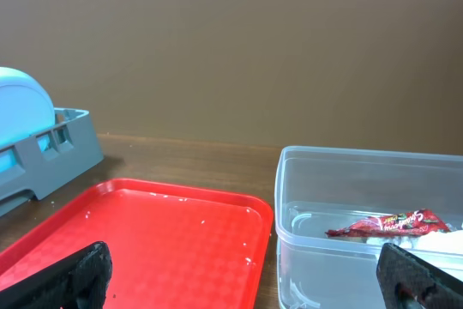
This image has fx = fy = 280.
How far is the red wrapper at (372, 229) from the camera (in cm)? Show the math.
Physical size ≈ 13.6 cm
Edges: (328, 236), (441, 219)
Size in pixels = √((441 − 328)² + (236 − 219)²) = 114 px
Distance = focal length × physical size ÷ size in pixels = 280 × 13.6 ÷ 114 = 33.4 cm
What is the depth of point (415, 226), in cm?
33.9
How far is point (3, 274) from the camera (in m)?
0.316
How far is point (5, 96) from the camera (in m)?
0.377
